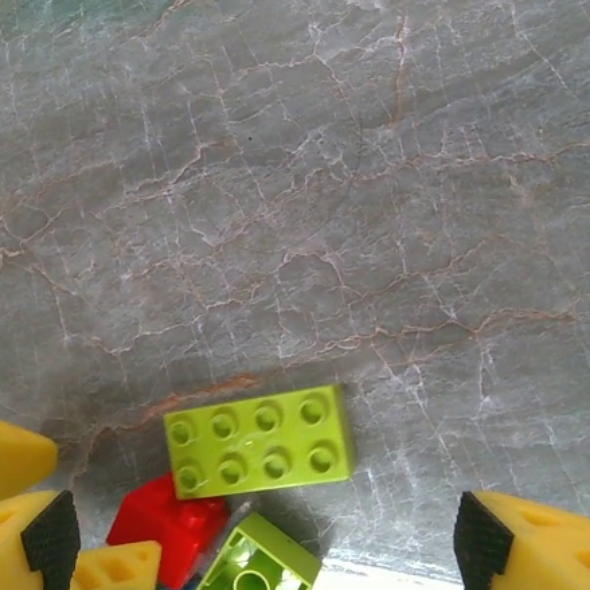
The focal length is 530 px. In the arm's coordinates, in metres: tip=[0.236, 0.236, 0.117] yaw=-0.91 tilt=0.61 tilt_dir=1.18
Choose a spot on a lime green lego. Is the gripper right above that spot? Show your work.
Lime green lego: at (262, 574)
Going straight down, the gripper lands at: (348, 440)
Offset right in the image ≈ -0.029 m
Offset up in the image ≈ -0.045 m
Image right, in the arm's axes = (cos(yaw), sin(yaw)) = (cos(-0.91), sin(-0.91)) = (0.614, -0.790)
Image up, in the arm's axes = (-sin(yaw), cos(yaw)) = (0.790, 0.614)
Move = offset right · image right + offset up · image up = -0.029 · (0.614, -0.790) + (-0.045) · (0.790, 0.614) = (-0.053, -0.005) m
Target = tip + move = (0.236, 0.236) + (-0.053, -0.005) = (0.183, 0.231) m
Length of the move = √((-0.053)² + (-0.005)²) = 0.053 m
Lined up (within 0.02 m)? 0.053 ≥ 0.02, so no
